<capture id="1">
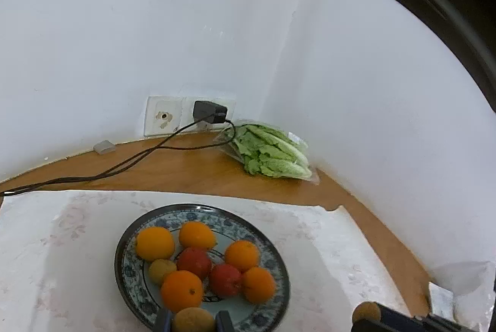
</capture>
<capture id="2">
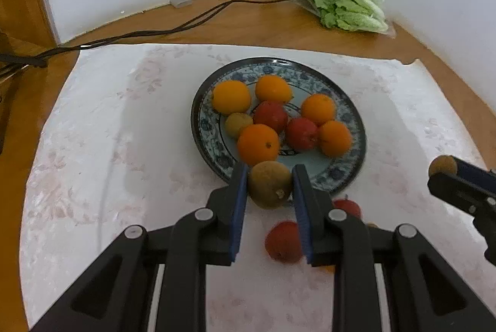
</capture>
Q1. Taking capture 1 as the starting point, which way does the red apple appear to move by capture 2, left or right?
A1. Right.

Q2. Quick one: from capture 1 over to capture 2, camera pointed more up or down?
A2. Down.

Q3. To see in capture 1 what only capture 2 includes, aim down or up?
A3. Down.

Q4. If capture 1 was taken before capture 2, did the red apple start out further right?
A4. No.

